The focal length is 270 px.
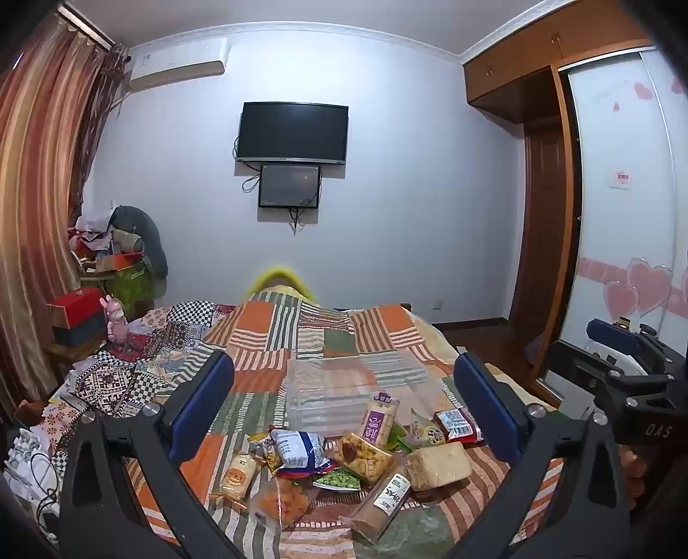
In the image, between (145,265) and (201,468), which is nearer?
(201,468)

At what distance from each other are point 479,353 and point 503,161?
1.727 meters

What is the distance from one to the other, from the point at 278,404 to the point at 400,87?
217.6 cm

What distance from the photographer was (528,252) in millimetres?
1999

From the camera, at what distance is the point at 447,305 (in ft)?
7.129

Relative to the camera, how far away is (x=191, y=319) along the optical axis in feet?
3.494

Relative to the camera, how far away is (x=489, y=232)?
6.864 feet

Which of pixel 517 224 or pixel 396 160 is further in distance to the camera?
pixel 517 224

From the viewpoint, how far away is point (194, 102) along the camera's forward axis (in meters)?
1.379

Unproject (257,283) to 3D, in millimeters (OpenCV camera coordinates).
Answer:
(-614, 36, 1789)

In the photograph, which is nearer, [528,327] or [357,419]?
[357,419]

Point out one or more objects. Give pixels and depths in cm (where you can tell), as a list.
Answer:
- long brown bar [381,503]: 20.7 cm
- patchwork bedspread [301,336]: 82.9 cm
- wardrobe [624,194]
- curtain [43,194]
- crumpled patterned quilt [129,366]: 62.3 cm
- blue-white bag [299,447]: 29.1 cm

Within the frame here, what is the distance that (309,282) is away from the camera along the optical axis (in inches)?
73.76

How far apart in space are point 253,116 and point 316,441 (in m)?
1.830

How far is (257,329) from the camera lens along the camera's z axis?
859 millimetres

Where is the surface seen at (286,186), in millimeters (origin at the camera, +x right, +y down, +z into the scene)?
(-380, -592, 1613)

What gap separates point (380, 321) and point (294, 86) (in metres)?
1.699

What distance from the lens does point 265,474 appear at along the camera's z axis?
0.288 m
